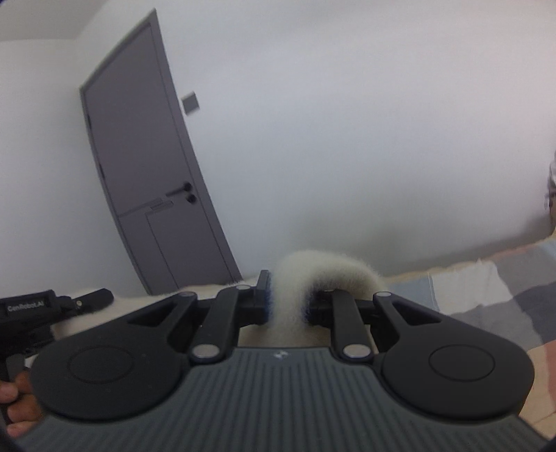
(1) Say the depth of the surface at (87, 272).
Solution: Its depth is about 132.7 centimeters.
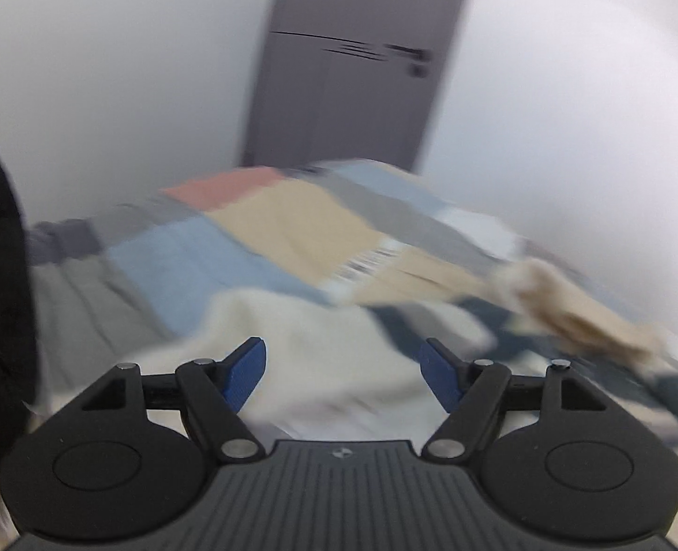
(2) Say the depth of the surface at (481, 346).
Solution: Its depth is about 29.9 centimeters.
